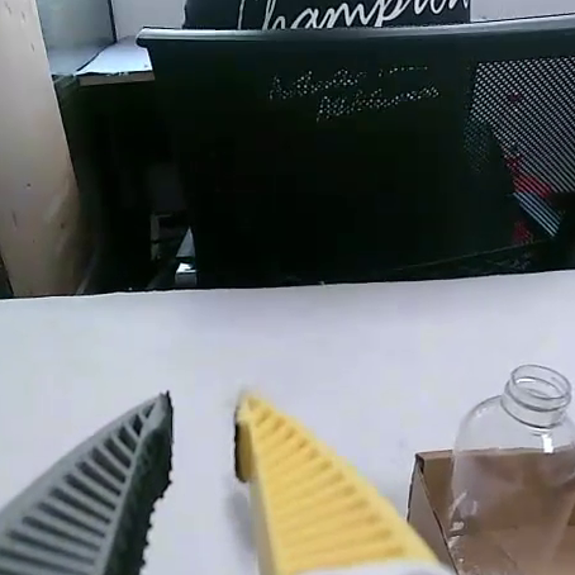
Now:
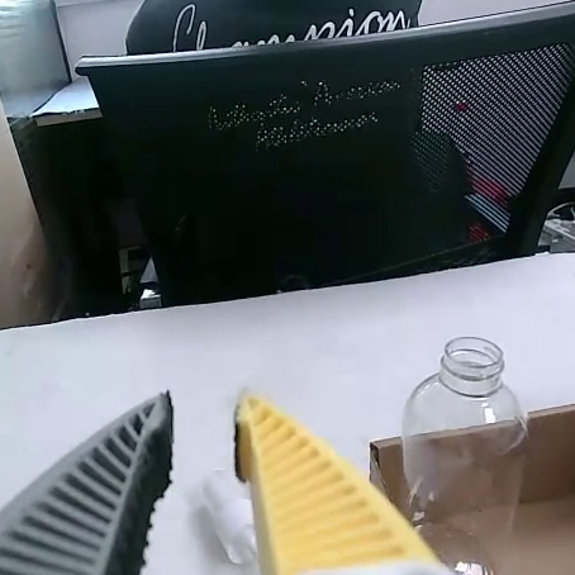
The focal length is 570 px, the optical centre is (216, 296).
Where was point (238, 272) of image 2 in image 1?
[277, 255]
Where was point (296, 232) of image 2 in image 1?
[340, 220]
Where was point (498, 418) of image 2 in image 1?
[556, 448]
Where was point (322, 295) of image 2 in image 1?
[365, 290]
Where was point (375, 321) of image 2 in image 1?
[418, 321]
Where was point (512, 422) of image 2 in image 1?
[570, 453]
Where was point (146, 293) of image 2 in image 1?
[182, 267]
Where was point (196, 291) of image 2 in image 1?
[233, 270]
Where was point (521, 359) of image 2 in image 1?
[565, 375]
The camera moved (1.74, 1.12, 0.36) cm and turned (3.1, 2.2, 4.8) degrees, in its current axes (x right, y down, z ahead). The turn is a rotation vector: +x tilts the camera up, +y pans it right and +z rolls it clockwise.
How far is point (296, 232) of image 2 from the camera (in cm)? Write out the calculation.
Match in image 1: (340, 220)
Lens distortion: small
Corrected for the turn = (340, 220) rotated by (-3.1, -2.2, -4.8) degrees = (311, 243)
Disparity in x = 311 − 296 = 15 px
Pixels from centre = 311 − 216 = 95 px
Depth = (focal length × move right − pixels from centre × move ahead) ÷ disparity = (570 × 1.74 − 95 × 0.36) ÷ 15 = (991.8 − 34.2) ÷ 15 = 957.6 ÷ 15 = 63.8 cm
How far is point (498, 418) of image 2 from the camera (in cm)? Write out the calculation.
Match in image 1: (556, 448)
Lens distortion: small
Corrected for the turn = (556, 448) rotated by (-3.1, -2.2, -4.8) degrees = (544, 450)
Disparity in x = 544 − 498 = 46 px
Pixels from centre = 544 − 216 = 328 px
Depth = (focal length × move right − pixels from centre × move ahead) ÷ disparity = (570 × 1.74 − 328 × 0.36) ÷ 46 = (991.8 − 118.08) ÷ 46 = 873.72 ÷ 46 = 19.0 cm
